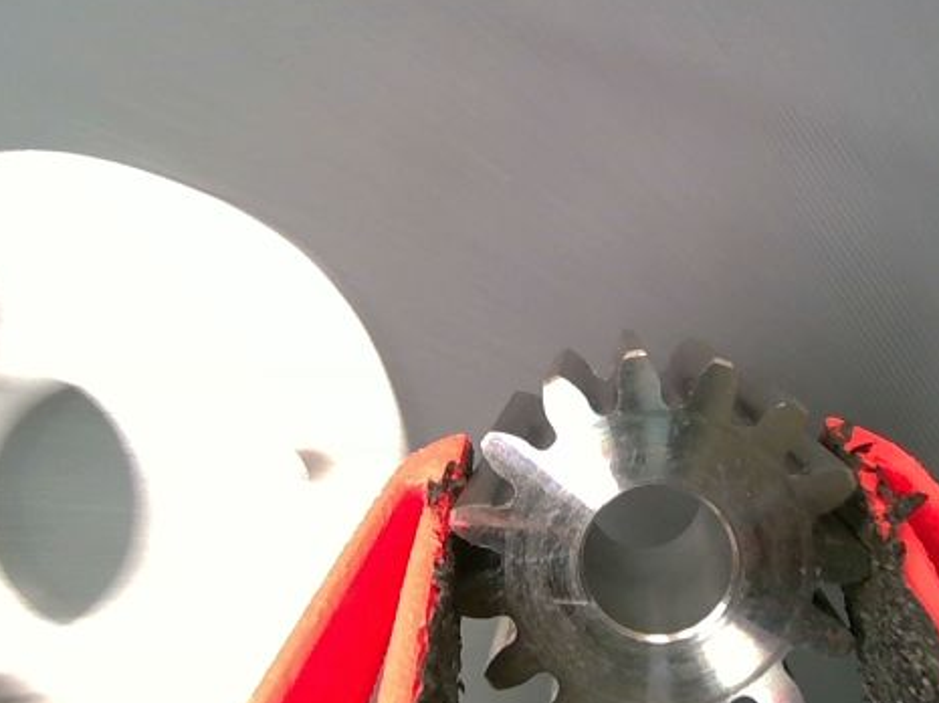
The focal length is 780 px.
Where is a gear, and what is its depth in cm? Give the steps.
Position in the image: (616, 609)
Opposite edges: (471, 542), (855, 542)
Size in the image = 855 - 471 = 384 px
Physical size ≈ 3.9 cm
Depth = focal length * physical size / size in the image = 780 * 3.9 / 384 = 7.9 cm
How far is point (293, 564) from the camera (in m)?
0.148
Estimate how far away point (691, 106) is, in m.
0.155
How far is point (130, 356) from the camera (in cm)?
15.5
